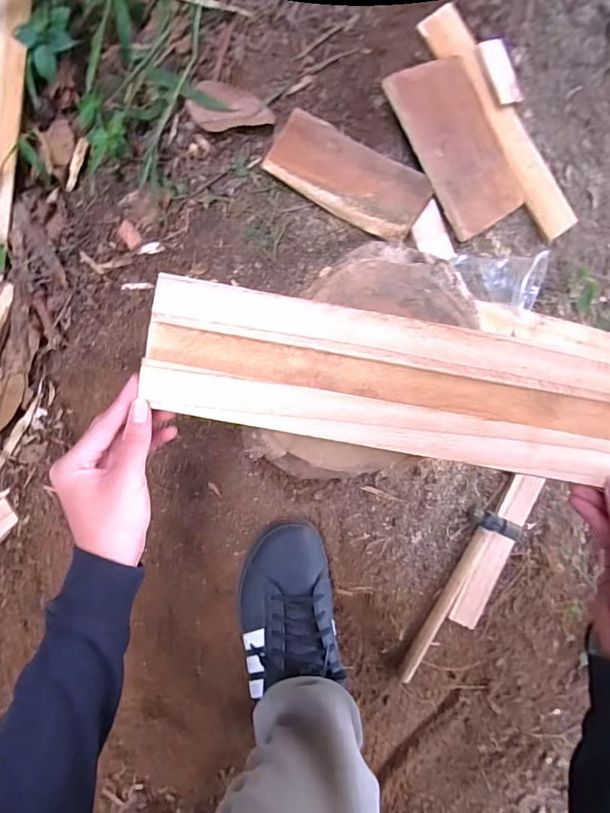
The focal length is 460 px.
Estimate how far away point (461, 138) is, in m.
0.509
